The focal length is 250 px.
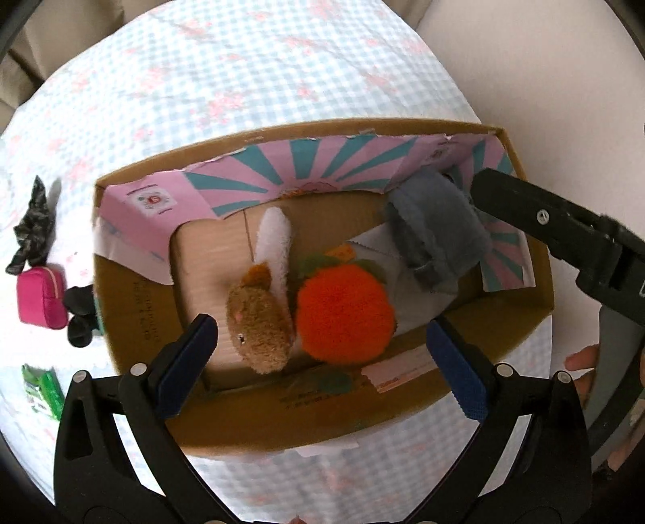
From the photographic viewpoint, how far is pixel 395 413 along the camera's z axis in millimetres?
105

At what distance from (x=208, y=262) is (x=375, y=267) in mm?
149

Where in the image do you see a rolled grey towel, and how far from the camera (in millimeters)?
[440, 234], 180 millimeters

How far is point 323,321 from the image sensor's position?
15.4cm

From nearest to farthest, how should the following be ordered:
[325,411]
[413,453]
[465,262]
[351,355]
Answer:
[325,411]
[351,355]
[465,262]
[413,453]

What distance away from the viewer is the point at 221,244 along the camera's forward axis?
0.687ft

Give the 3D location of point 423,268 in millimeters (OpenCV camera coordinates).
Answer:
(84, 14, 195)

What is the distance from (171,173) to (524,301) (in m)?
0.29

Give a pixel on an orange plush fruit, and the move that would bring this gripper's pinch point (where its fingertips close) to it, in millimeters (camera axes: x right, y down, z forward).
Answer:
[343,315], offset (13, 5, 23)

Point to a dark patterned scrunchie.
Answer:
[34, 226]

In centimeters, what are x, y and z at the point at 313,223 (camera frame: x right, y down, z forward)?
(-0.8, -2.5, 21.6)

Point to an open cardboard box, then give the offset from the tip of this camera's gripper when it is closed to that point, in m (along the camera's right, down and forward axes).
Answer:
(133, 323), offset (-0.127, 0.013, -0.004)

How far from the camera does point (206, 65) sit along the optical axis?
0.23 meters

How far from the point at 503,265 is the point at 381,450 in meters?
0.23

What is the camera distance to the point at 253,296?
0.530 ft

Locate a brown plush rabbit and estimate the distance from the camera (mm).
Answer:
[258,319], 157 mm

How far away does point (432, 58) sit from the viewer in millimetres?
294

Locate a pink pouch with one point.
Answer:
(42, 296)

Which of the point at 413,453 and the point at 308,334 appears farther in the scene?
the point at 413,453

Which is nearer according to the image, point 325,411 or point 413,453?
point 325,411

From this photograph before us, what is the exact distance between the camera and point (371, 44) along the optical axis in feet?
0.95

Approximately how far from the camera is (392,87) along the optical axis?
28.6 centimetres
